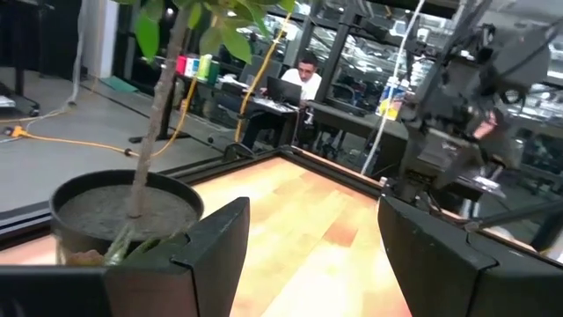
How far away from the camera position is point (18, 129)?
1819 millimetres

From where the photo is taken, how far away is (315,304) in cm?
33.6

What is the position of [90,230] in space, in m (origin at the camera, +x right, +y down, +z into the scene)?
(-0.150, 0.054, 0.218)

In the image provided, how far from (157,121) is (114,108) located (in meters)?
3.010

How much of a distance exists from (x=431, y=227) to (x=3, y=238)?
371mm

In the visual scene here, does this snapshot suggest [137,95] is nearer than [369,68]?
No

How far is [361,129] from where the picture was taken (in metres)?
1.033

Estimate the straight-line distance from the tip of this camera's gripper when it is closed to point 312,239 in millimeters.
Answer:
374

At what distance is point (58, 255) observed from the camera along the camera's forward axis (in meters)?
0.177

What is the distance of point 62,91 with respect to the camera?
8.970 feet

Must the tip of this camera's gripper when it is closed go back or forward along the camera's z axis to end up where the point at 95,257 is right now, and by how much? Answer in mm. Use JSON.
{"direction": "forward", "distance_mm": 60}

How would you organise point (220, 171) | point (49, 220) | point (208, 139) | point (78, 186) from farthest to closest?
point (208, 139), point (220, 171), point (49, 220), point (78, 186)

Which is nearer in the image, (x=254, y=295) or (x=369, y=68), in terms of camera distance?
(x=254, y=295)

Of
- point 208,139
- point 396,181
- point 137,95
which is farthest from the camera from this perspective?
point 137,95

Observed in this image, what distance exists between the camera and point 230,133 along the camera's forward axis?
3.158 meters

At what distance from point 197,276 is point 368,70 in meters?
3.164

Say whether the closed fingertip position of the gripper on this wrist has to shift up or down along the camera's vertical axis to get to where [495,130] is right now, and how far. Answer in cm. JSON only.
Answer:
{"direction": "up", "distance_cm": 6.5}

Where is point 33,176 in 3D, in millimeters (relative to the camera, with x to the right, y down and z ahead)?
(-1324, 83, 1489)

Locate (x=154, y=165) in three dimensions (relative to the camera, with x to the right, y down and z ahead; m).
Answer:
(-0.893, 0.036, 1.950)

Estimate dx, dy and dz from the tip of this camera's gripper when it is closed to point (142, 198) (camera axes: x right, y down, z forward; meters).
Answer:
(-0.134, 0.014, 0.140)

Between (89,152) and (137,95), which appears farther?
(137,95)

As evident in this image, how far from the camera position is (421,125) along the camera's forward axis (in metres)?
0.499

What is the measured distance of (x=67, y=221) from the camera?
0.217 metres

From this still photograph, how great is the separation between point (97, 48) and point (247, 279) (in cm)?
372.4

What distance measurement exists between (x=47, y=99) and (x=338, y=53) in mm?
2633

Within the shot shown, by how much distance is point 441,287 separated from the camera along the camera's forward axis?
0.070 m

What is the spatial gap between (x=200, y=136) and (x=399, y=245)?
285.3 centimetres
